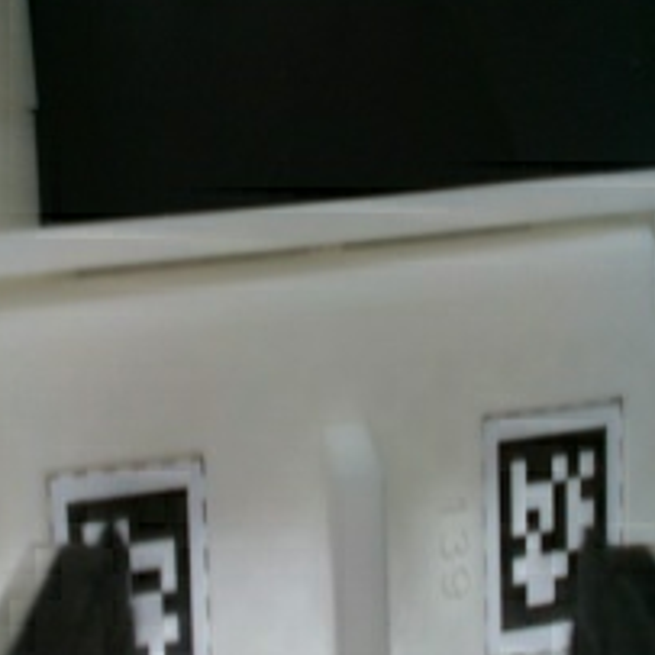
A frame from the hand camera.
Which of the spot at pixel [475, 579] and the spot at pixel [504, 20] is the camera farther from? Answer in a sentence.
I'd go with the spot at pixel [504, 20].
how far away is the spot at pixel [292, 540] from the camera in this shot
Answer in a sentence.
I'd estimate 9 centimeters.
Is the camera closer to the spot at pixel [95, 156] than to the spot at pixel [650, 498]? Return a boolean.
False
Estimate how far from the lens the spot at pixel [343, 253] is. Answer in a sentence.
The spot at pixel [343, 253] sits about 9 centimeters away.
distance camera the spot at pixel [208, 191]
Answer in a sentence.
Its depth is about 14 centimeters.
